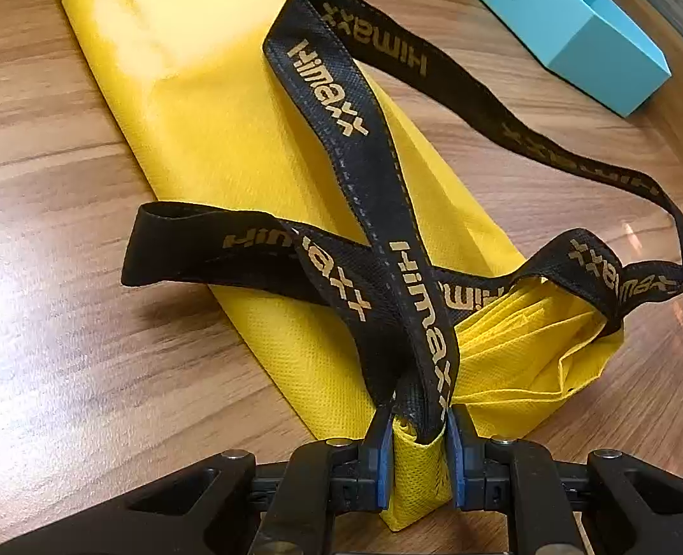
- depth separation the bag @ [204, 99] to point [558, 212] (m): 0.098
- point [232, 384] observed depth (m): 0.156
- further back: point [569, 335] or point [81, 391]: point [569, 335]
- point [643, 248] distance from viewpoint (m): 0.316
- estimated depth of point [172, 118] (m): 0.181
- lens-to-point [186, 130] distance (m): 0.181
